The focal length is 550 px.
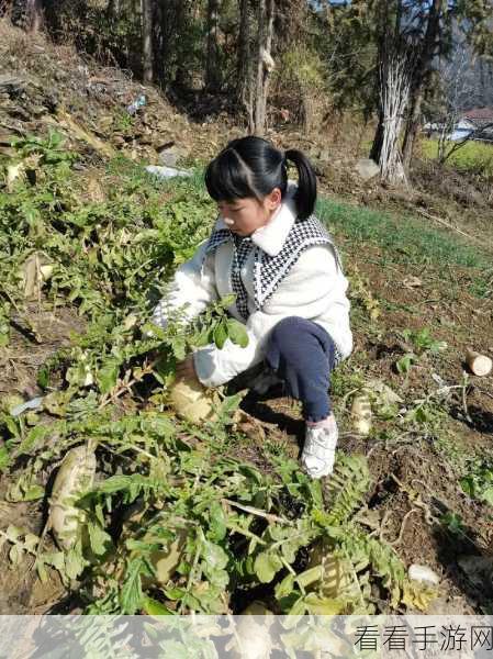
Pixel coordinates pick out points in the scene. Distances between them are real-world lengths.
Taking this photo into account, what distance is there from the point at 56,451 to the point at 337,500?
796 mm

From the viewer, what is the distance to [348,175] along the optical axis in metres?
9.52

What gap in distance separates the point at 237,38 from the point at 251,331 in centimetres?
1164

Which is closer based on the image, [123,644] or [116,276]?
[123,644]

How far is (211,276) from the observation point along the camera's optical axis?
2205 mm

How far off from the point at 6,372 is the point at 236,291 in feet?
3.05

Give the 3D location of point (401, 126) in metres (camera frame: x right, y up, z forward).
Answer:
(2.94, 3.85, 10.52)

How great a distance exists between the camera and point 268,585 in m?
1.55

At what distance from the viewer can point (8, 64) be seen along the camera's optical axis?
24.5 ft

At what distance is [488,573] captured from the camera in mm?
1688

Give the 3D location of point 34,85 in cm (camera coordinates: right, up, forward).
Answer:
(-258, 297, 674)

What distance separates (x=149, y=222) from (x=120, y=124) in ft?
18.8

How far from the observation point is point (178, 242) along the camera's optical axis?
2.53m

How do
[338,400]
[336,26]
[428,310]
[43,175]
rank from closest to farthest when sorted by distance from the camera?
[338,400]
[43,175]
[428,310]
[336,26]

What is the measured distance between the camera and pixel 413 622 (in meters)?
1.50

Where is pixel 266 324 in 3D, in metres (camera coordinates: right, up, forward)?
(0.07, 0.02, 1.92)

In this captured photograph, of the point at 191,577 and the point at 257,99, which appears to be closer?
the point at 191,577

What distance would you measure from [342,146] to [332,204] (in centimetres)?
644

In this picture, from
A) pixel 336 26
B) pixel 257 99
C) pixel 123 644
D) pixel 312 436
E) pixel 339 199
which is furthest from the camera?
pixel 336 26

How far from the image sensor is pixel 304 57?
12.2m

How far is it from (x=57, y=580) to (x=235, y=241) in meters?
1.26

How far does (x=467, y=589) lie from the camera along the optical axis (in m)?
1.65
